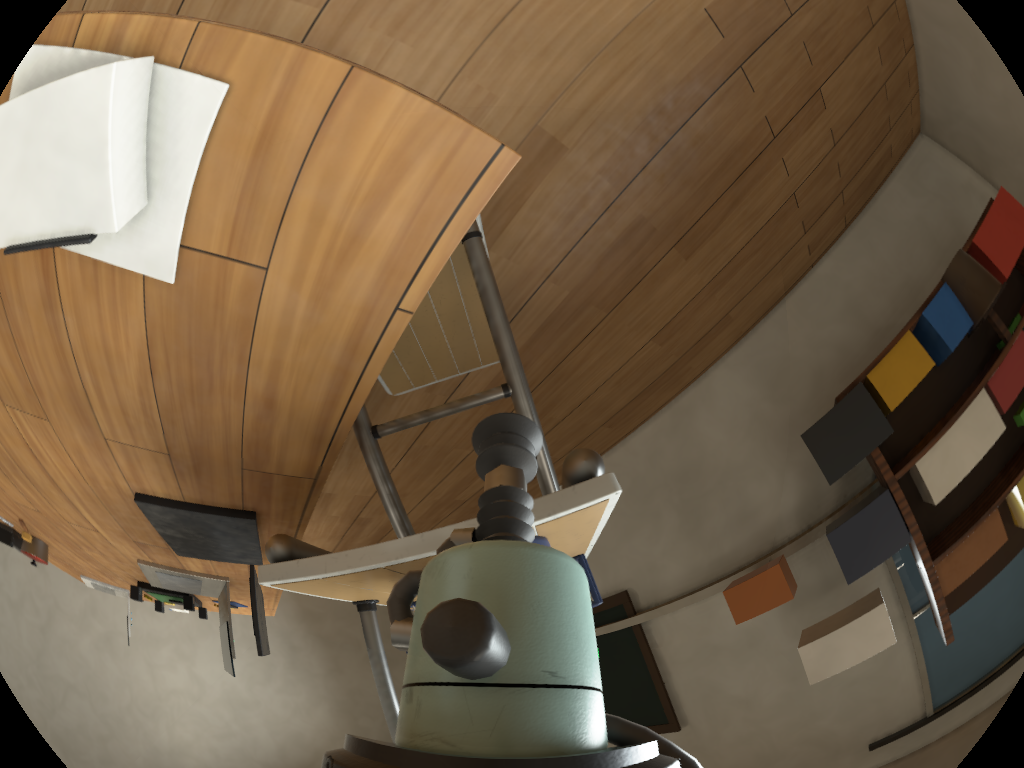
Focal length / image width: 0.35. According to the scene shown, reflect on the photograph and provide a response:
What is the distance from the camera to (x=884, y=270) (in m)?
1.329

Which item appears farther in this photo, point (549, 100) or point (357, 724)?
point (357, 724)

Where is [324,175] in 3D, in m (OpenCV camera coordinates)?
(-0.139, -0.155, 0.205)

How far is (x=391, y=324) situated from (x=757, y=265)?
2.088m

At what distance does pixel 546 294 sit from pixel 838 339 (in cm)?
201.7

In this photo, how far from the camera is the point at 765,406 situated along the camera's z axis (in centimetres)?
198.2

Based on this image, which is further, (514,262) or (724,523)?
(724,523)

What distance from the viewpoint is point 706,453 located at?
2264 millimetres

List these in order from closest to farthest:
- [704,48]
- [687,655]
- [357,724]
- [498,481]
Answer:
1. [498,481]
2. [704,48]
3. [687,655]
4. [357,724]

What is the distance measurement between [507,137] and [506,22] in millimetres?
362

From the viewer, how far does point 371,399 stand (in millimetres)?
1567

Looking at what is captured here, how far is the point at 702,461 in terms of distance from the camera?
2.275 metres

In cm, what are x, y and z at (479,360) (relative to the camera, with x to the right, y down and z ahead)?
(-12.7, -9.2, 137.6)

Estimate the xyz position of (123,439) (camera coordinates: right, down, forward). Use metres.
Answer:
(-0.582, 0.083, 0.293)

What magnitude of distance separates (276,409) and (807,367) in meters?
2.660

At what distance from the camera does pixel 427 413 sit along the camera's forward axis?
864 mm

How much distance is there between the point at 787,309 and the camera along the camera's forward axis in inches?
76.05

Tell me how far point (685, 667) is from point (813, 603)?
42.85 inches

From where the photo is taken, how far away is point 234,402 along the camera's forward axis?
33.6 centimetres

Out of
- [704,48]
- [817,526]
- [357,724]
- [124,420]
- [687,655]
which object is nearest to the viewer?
[124,420]

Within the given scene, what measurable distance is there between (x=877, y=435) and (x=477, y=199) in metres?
1.883

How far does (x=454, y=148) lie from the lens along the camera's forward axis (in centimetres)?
22.3

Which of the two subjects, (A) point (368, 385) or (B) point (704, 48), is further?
(B) point (704, 48)
